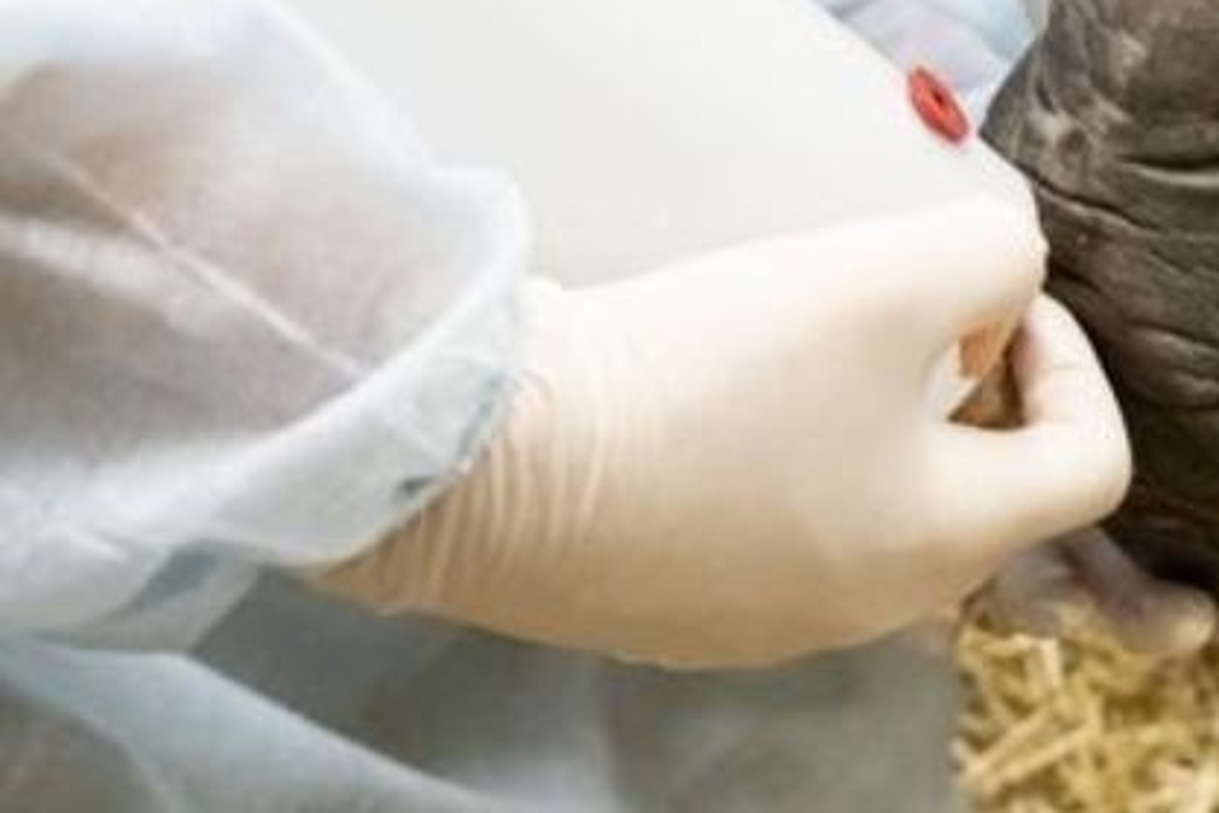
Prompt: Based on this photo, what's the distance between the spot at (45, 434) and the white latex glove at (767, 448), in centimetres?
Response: 12.5 centimetres

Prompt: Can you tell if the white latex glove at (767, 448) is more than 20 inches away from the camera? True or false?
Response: true

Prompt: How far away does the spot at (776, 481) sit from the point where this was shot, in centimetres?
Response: 111.2 centimetres

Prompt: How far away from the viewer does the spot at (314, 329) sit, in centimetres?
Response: 107.1 centimetres

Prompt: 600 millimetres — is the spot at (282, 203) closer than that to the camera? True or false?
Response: false

